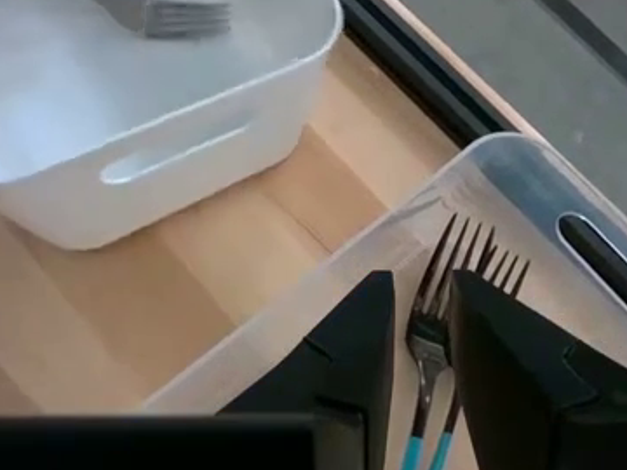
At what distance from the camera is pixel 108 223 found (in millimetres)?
224

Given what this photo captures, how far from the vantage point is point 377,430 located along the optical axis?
7.2cm

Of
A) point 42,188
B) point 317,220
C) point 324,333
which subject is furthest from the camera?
point 317,220

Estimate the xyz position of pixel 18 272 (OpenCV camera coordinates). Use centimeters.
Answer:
(-11.8, 1.5, 24.3)

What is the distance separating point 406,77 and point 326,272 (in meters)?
0.111

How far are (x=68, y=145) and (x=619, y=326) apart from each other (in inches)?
10.41

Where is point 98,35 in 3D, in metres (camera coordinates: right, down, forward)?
(-0.103, -0.096, 0.278)

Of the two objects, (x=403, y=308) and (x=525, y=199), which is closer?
(x=525, y=199)

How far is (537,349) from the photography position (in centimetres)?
7.1

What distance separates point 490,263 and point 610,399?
0.661 feet

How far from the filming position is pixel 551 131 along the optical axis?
1.288 m

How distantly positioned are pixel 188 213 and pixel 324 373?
201mm

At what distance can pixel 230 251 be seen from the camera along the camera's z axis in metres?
0.254

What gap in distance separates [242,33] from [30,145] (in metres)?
0.109

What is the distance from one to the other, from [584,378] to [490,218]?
0.207 m

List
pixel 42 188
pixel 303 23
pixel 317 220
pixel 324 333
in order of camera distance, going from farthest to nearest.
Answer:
1. pixel 317 220
2. pixel 303 23
3. pixel 42 188
4. pixel 324 333

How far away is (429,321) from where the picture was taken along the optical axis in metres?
0.243

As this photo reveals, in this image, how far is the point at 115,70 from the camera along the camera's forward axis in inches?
10.79

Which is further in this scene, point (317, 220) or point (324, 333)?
point (317, 220)

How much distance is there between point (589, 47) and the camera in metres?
1.390

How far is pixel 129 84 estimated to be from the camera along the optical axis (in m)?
0.272

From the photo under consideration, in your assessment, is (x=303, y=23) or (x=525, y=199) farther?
(x=303, y=23)

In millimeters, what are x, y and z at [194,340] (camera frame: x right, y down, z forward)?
(-48, 43, 240)
